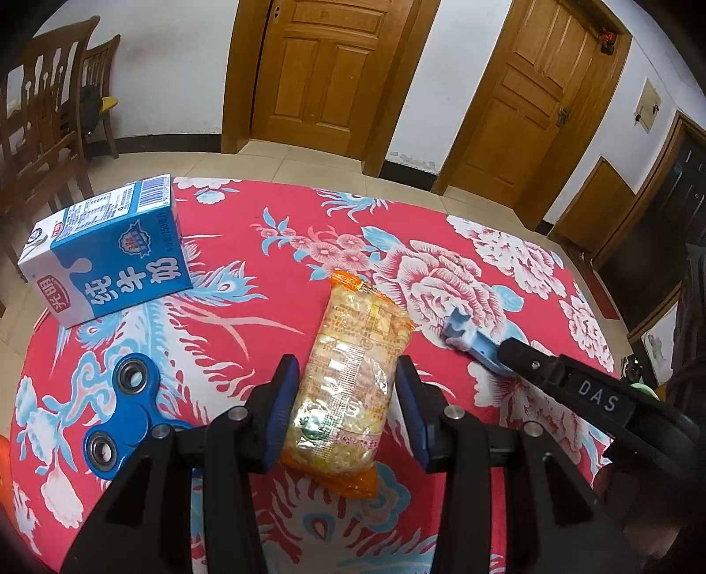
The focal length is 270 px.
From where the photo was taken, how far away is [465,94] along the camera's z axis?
1.09 meters

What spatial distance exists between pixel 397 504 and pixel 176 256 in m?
0.17

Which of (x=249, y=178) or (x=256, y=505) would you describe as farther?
(x=249, y=178)

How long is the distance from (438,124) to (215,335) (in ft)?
5.22

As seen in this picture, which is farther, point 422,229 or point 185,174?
point 185,174

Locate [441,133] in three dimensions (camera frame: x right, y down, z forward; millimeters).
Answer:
(526, -914, 1304)

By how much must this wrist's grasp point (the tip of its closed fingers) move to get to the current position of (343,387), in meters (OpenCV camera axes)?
(-0.002, 0.004, -0.023)

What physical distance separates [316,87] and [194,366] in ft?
5.72

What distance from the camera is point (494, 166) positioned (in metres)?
1.63

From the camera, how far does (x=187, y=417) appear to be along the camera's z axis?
105 mm

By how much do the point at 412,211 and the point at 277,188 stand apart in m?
0.14

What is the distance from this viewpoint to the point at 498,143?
4.888 feet

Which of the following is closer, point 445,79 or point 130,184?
point 130,184

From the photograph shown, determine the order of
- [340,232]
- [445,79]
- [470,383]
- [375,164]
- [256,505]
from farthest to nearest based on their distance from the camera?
[375,164], [445,79], [340,232], [470,383], [256,505]

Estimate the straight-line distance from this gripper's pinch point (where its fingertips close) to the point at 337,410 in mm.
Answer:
32

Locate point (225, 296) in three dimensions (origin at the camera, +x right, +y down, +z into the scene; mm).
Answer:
(-77, 3, 156)

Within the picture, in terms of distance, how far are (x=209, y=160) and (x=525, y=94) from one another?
6.828 feet

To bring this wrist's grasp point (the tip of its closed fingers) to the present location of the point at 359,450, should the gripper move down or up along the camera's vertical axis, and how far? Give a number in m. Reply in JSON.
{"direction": "down", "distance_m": 0.028}

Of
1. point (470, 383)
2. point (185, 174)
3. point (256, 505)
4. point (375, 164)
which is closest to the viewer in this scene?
point (256, 505)

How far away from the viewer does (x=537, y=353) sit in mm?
127

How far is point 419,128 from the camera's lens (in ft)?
4.24

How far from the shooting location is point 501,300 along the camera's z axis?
0.22 metres

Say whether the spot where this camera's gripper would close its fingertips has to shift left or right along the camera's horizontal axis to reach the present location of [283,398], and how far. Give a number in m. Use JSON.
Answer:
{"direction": "left", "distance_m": 0.024}

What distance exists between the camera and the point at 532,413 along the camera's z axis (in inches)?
5.84

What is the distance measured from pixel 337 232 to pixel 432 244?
0.09 meters

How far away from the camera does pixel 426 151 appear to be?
1.41 metres

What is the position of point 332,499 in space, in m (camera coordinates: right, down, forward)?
(-0.008, 0.096, 0.099)
